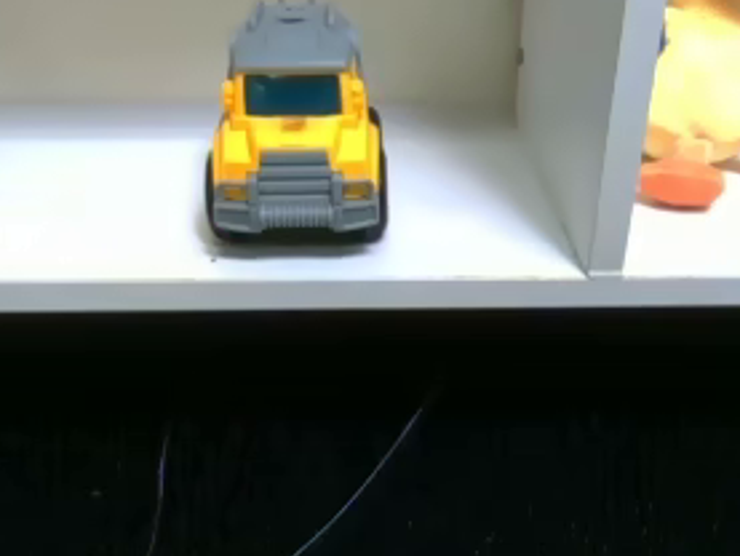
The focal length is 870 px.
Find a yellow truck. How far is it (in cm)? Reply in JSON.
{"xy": [295, 183], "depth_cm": 28.1}
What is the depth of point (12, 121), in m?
0.416
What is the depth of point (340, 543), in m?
0.325
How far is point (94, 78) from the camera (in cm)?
43.8
